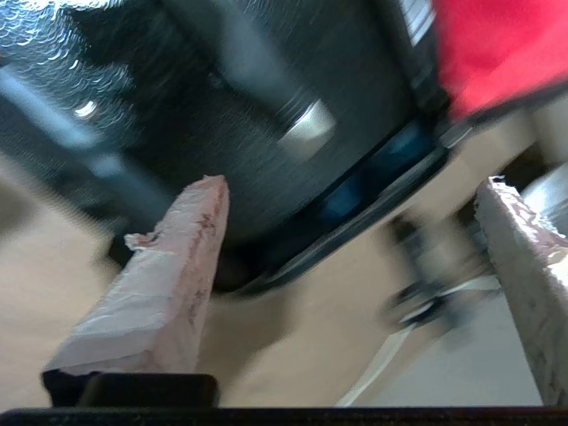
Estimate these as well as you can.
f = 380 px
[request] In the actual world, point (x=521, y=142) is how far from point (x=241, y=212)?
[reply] around 44.8 cm
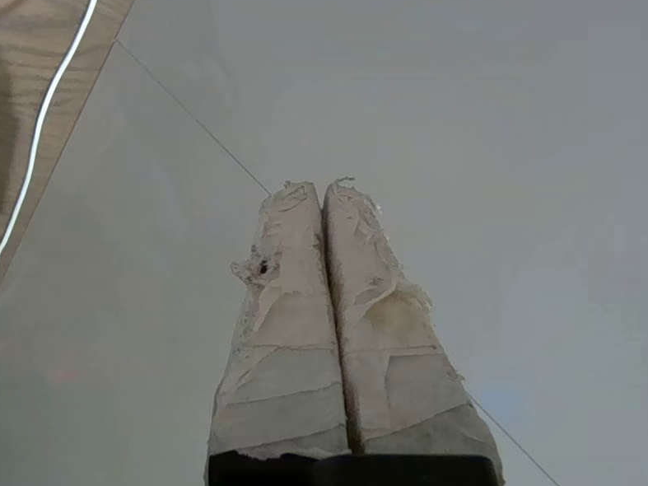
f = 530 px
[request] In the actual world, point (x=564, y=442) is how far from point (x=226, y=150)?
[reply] around 36.8 cm
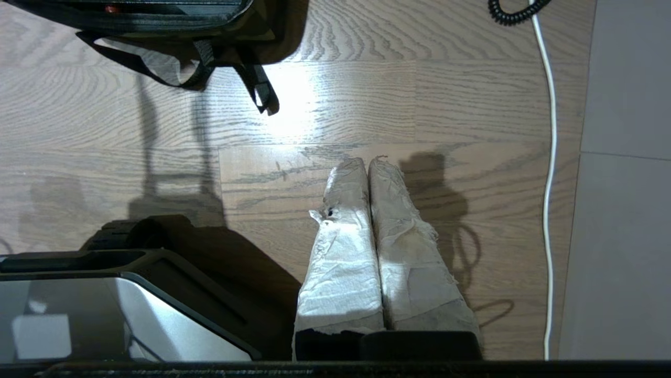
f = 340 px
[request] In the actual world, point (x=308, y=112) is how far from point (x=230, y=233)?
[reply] around 25.3 cm
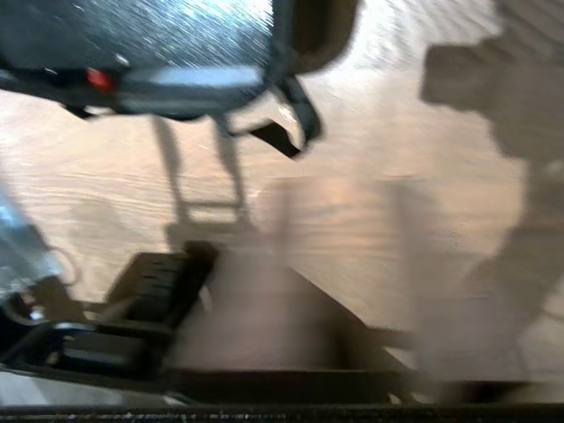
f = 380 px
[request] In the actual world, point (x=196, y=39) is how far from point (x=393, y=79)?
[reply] around 21.9 cm
